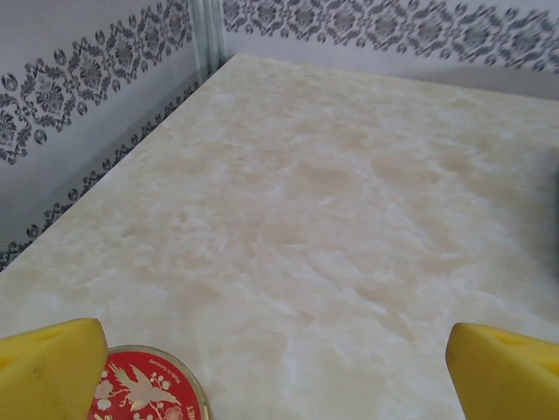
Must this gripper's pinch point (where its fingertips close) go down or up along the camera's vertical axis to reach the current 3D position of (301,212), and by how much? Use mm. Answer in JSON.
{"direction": "up", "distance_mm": 35}

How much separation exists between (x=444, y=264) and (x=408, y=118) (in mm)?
229

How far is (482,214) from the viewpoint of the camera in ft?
1.052

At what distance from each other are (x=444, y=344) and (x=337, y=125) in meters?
0.279

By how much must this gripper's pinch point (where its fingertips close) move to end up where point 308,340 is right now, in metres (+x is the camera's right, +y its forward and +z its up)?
(0.023, 0.142, -0.054)

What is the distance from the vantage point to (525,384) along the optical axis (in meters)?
0.067

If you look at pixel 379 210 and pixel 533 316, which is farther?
pixel 379 210

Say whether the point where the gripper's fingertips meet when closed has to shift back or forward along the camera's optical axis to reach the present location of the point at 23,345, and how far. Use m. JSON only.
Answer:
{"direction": "back", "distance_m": 0.019}

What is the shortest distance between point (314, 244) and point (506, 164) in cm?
24.7

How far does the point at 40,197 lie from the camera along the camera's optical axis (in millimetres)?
355

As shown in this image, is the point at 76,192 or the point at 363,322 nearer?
the point at 363,322

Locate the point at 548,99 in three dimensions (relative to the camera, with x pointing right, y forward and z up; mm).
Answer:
(385, 476, 159)

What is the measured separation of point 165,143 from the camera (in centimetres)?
39.9

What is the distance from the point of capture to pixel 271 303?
0.841 feet

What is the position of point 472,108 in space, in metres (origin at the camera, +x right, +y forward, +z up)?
(0.268, 0.458, 0.141)

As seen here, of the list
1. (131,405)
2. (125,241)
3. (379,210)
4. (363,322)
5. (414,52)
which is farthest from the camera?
(414,52)

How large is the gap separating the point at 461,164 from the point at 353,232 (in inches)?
6.57

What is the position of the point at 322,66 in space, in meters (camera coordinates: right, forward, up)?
(0.079, 0.550, 0.235)

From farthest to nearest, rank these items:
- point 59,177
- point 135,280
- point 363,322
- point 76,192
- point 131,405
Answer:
point 76,192
point 59,177
point 135,280
point 363,322
point 131,405

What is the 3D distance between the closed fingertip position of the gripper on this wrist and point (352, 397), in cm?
14.9

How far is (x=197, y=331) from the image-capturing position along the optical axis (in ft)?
0.791

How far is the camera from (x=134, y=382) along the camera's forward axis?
0.589 ft

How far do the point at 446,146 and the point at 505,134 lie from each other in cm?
8.6

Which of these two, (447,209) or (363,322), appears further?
(447,209)

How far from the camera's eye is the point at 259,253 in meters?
0.289

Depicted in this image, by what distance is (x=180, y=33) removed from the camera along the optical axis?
1.682ft

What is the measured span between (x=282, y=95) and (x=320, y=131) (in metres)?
0.101
